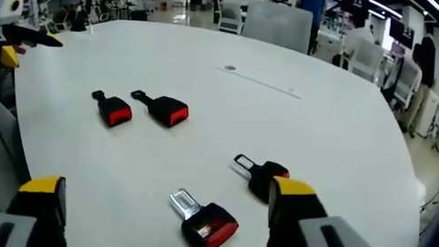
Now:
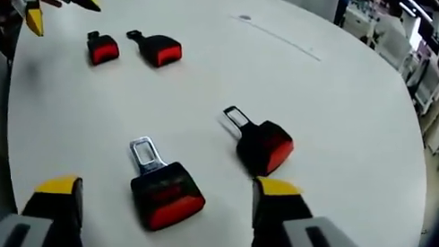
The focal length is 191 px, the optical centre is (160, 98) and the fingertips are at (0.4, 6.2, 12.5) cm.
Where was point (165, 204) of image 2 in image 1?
[210, 234]
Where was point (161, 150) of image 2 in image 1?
[193, 196]
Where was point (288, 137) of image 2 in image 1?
[286, 170]
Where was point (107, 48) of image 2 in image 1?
[121, 111]
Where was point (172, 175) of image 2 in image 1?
[211, 212]
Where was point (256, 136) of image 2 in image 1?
[262, 173]
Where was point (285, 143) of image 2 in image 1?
[284, 175]
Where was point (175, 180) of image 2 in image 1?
[214, 215]
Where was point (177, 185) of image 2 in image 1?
[217, 218]
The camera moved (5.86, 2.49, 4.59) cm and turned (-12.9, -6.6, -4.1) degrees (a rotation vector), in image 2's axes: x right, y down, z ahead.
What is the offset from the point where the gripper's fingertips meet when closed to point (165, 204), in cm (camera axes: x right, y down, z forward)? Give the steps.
Same point in image 1: (210, 234)
Lens distortion: too large to triangulate
Depth by eye ≈ 12.1 cm
Right of the camera ≈ 0.3 cm
Down from the camera ≈ 7.5 cm
Offset = (right, down, depth) − fingertips = (0.3, 7.5, 12.1) − (0.4, 6.2, 12.5) = (-0.1, 1.3, -0.4) cm
Between the fingers? maybe
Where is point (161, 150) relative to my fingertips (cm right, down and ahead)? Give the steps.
Same point in image 1: (193, 196)
Lens distortion: noticeable, but triangulation still works here
With the camera's turn undone = (193, 196) rotated by (12.9, 6.6, 4.1) degrees = (207, 151)
Disparity in x = 207 − 161 = 46 px
Pixels from centre = 207 − 160 = 47 px
Depth = (focal length × move right − pixels from centre × move ahead) / disparity = (191 × 5.86 − 47 × 4.59) / 46 = (1119.26 − 215.73) / 46 = 903.53 / 46 = 19.6 cm
Right of the camera = (x − centre x) × depth / focal length = (161 − 160) × 19.6 / 191 = 0.1 cm
Down from the camera = (y − centre y) × depth / focal length = (150 − 98) × 19.6 / 191 = 5.3 cm
Offset = (right, down, depth) − fingertips = (0.1, 5.3, 19.6) − (0.4, 6.2, 12.5) = (-0.3, -0.9, 7.1) cm
Between the fingers? no
